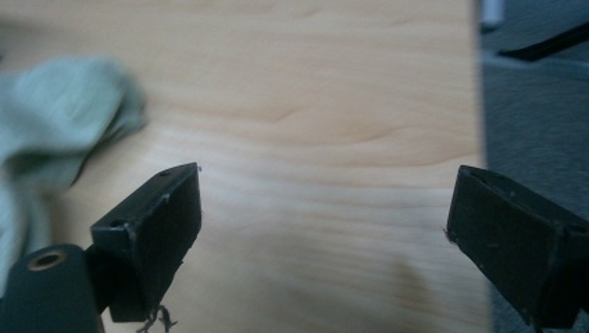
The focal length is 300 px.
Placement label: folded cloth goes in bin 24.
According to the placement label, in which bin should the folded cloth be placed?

Bin 24

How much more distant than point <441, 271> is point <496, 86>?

0.946 meters.

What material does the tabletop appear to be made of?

Light-coloured wood

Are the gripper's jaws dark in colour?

Yes, they are.

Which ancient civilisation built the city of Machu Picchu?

The Inca civilisation

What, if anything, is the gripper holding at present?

The gripper is not holding anything.

